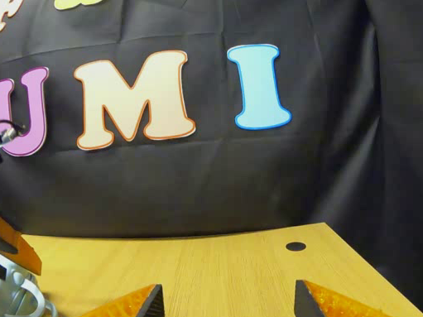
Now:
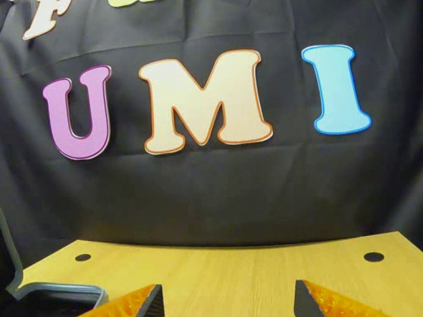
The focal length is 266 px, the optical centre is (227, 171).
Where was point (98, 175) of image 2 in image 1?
[35, 171]
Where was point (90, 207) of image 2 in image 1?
[31, 203]
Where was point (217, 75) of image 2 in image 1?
[145, 75]
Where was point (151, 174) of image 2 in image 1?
[83, 169]
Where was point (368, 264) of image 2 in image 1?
[290, 253]
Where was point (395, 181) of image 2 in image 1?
[317, 174]
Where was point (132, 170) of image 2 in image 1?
[67, 165]
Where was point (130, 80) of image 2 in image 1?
[66, 80]
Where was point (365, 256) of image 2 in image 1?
[287, 246]
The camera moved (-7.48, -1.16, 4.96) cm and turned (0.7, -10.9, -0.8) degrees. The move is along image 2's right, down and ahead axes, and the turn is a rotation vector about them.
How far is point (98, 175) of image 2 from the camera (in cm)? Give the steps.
Match in image 1: (35, 171)
Lens distortion: too large to triangulate
Depth: about 80.5 cm
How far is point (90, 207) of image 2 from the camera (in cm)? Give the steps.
Match in image 1: (31, 203)
Lens distortion: too large to triangulate
Depth: about 82.6 cm
